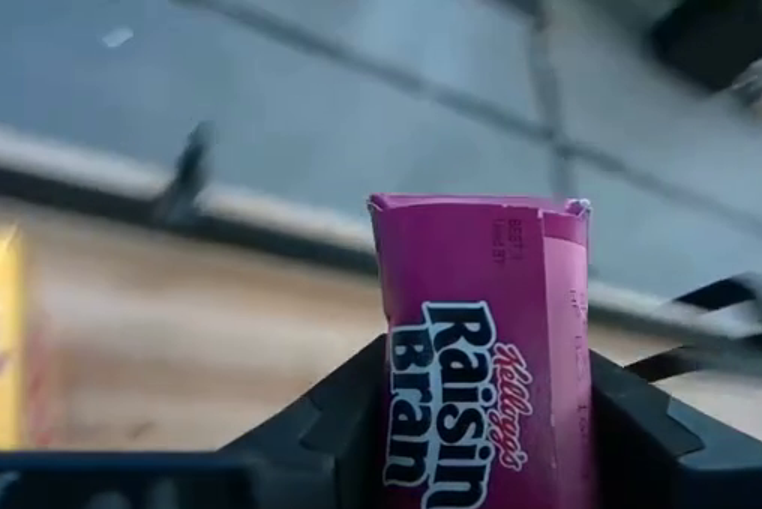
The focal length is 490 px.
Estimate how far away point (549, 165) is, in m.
2.130
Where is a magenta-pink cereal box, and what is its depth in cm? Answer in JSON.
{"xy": [480, 374], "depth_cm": 7.3}
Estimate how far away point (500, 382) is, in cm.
7.3
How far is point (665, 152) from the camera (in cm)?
275.2
